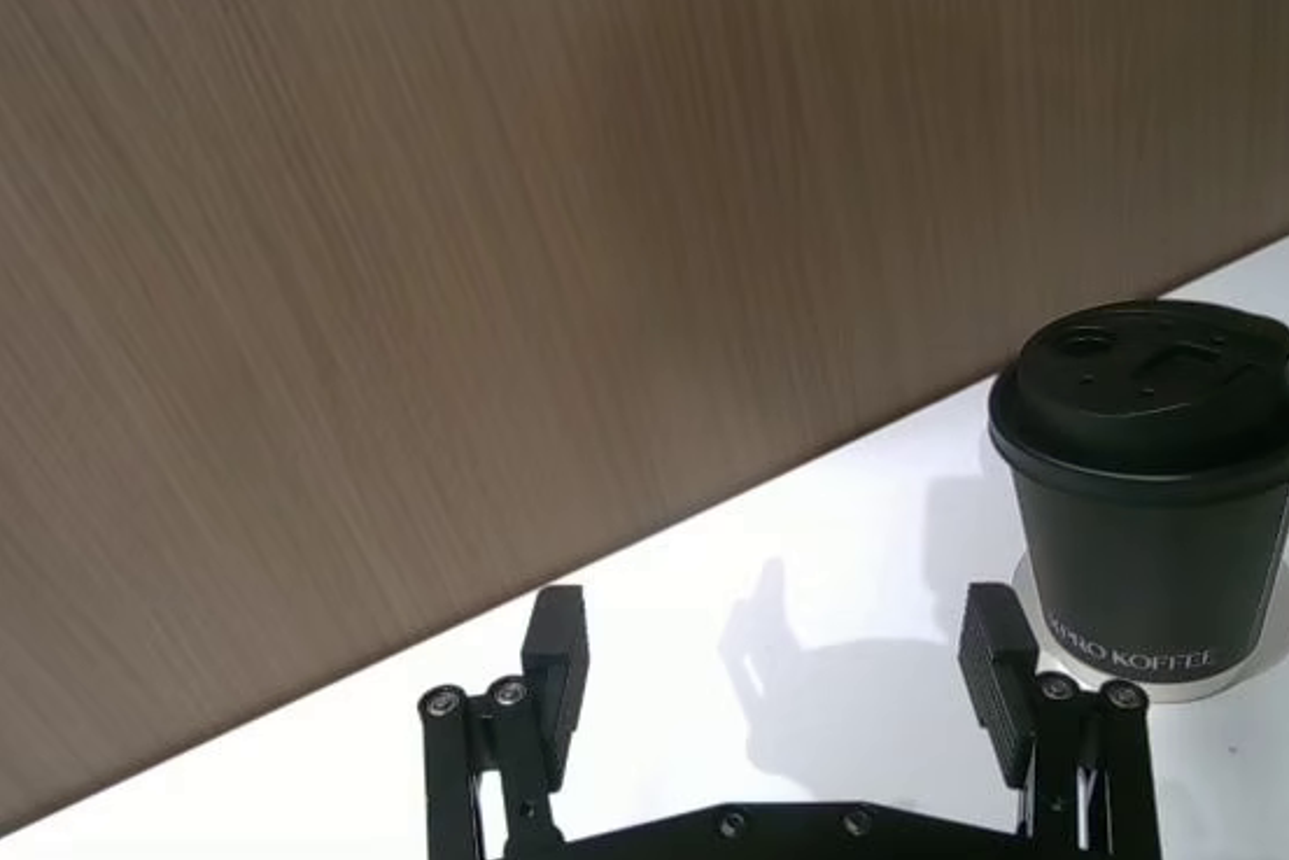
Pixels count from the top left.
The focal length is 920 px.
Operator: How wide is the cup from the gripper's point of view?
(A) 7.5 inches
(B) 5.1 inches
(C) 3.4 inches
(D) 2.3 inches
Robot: (C) 3.4 inches
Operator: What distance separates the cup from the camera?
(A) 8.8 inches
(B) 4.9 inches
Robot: (A) 8.8 inches
